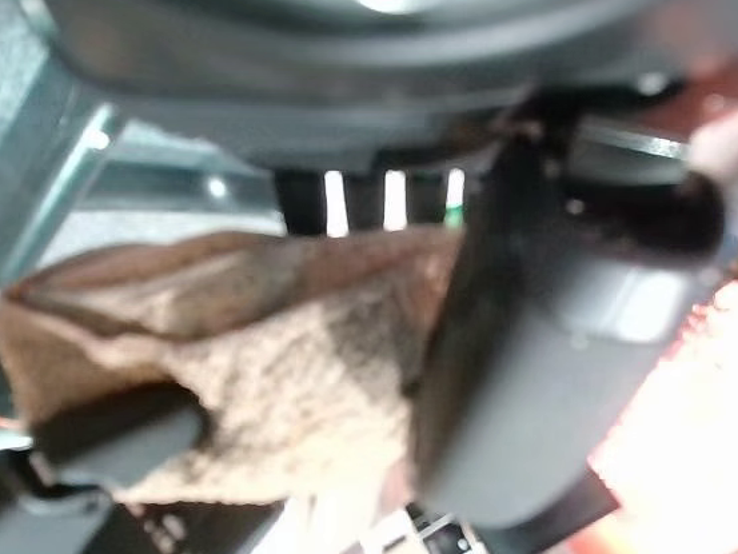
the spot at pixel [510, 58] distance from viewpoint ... 5.2 cm.
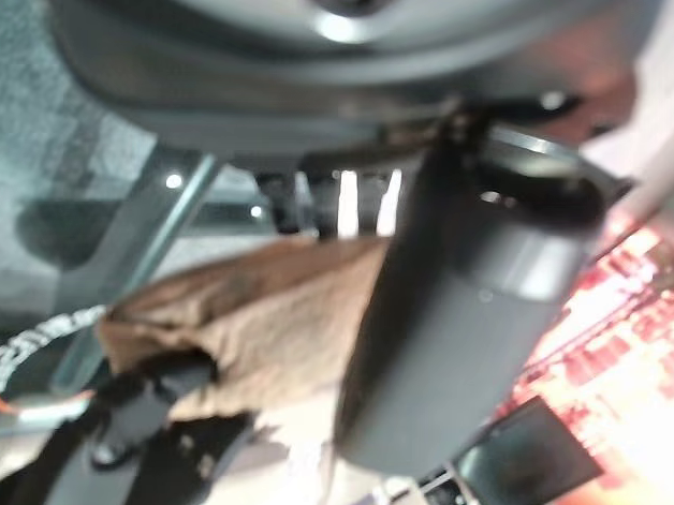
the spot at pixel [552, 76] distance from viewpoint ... 5.2 cm.
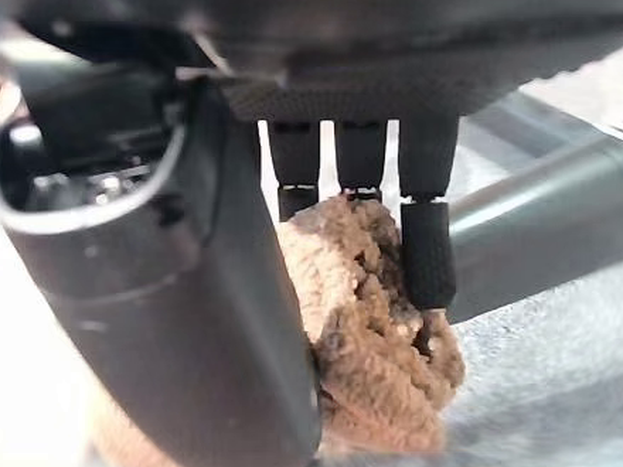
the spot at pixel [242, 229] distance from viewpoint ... 6.1 cm.
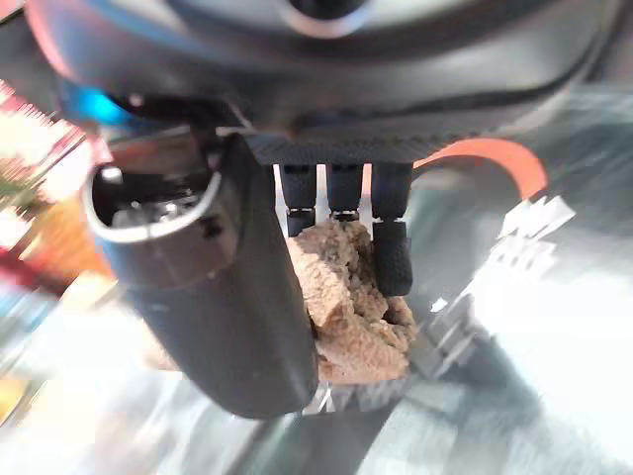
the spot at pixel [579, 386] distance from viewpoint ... 10.9 cm.
